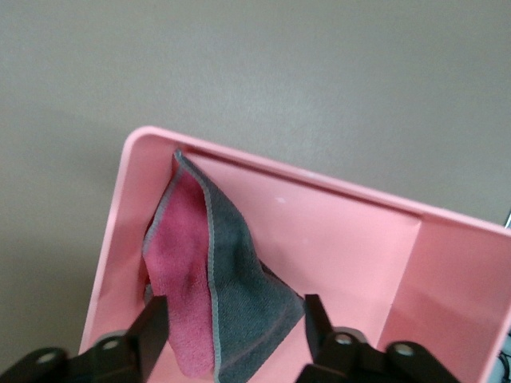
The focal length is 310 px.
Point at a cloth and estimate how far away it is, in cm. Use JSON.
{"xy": [216, 272], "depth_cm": 23.1}
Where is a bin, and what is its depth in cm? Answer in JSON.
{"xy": [120, 207], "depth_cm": 17.0}
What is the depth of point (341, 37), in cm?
25.2
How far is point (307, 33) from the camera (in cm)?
25.1
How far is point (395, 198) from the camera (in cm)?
16.9
